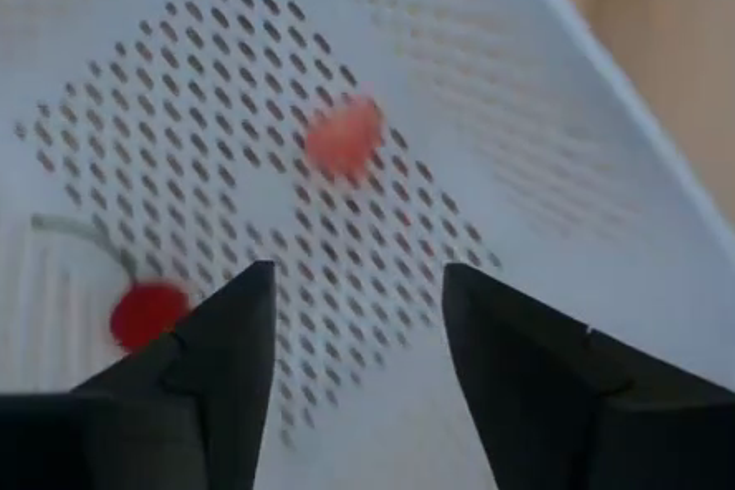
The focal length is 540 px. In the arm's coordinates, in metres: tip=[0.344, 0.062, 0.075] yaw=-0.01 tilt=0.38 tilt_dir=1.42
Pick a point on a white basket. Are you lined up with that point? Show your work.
White basket: at (73, 60)
Spot straight below the gripper: (329, 260)
Offset right in the picture ≈ -0.086 m
Offset up in the picture ≈ 0.066 m
Picture right, in the arm's axes = (cos(yaw), sin(yaw)) = (cos(-0.01), sin(-0.01)) = (1.000, -0.010)
Picture up, in the arm's axes = (-sin(yaw), cos(yaw)) = (0.010, 1.000)
Move = offset right · picture right + offset up · picture up = -0.086 · (1.000, -0.010) + 0.066 · (0.010, 1.000) = (-0.085, 0.067) m
New position = tip + move = (0.344, 0.062) + (-0.085, 0.067) = (0.259, 0.129) m
Length of the move = √((-0.085)² + 0.067²) = 0.108 m
Lined up (within 0.02 m)? 0.108 ≥ 0.02, so no
